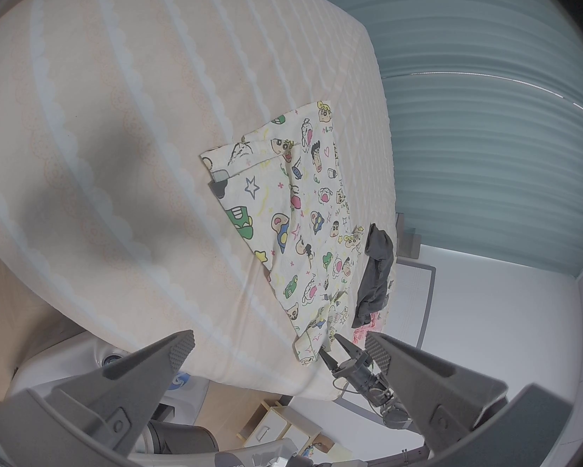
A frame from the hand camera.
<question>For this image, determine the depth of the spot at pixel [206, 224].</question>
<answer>0.19 meters</answer>
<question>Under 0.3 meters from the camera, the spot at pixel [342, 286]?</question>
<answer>no</answer>
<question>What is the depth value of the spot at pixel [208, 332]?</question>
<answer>0.20 meters</answer>
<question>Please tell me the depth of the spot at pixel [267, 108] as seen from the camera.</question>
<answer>0.24 meters</answer>
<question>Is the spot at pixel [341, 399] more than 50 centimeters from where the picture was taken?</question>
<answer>yes</answer>
